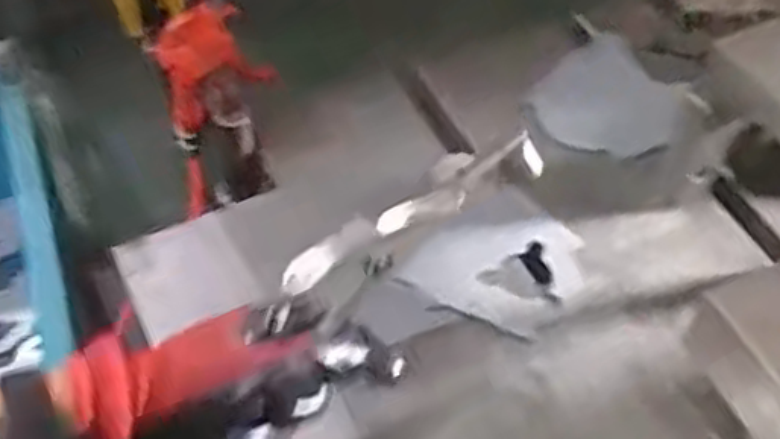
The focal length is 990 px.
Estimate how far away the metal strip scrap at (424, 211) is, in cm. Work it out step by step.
Edges: (281, 278), (532, 144)
Real size ≈ 15.1 cm
Size in pixels = sqrt((532 - 281)^2 + (278 - 144)^2) = 285 px
Distance = focal length * real size / size in pixels = 990 * 15.1 / 285 = 52.5 cm
